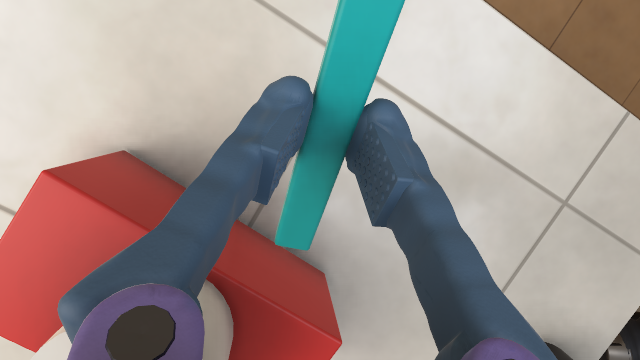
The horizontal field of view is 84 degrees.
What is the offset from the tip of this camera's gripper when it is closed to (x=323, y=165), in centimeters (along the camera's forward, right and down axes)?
(0.6, -0.3, 1.6)

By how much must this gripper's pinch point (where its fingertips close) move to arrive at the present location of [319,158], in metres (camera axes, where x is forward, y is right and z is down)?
(0.004, -0.004, 0.013)

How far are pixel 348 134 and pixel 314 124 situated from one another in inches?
0.51

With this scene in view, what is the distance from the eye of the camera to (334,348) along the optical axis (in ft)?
0.67

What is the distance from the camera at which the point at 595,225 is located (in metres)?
0.31

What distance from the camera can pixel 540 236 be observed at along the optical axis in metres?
0.31

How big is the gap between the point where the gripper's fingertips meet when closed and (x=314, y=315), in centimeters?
12.8

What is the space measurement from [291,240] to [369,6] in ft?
0.36

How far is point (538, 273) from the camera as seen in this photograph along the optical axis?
12.30 inches

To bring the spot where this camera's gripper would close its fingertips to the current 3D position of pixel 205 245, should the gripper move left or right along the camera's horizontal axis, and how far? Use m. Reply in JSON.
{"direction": "left", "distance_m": 0.027}

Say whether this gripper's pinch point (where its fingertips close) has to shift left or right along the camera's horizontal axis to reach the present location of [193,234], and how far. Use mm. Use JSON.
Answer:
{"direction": "left", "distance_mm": 29}

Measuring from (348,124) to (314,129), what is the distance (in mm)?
12

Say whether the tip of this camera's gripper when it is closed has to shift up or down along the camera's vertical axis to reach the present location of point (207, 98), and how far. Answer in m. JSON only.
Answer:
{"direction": "up", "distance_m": 0.037}

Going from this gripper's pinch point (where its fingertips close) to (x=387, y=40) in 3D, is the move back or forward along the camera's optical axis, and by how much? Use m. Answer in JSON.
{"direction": "back", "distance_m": 0.027}

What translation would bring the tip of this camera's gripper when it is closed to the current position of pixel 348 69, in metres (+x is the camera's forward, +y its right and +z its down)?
(-0.020, 0.005, -0.014)

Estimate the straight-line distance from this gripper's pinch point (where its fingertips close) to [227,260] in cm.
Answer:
11.3

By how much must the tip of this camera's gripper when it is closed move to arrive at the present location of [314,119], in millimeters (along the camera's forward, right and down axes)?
(-8, -6, 0)

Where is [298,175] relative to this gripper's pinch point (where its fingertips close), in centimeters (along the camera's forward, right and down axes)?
(1.0, -1.3, 2.0)

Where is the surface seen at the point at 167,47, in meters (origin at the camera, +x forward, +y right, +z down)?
(0.247, -0.106, -0.092)

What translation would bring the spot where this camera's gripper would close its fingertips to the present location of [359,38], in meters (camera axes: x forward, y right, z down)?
(-0.027, 0.008, -0.021)
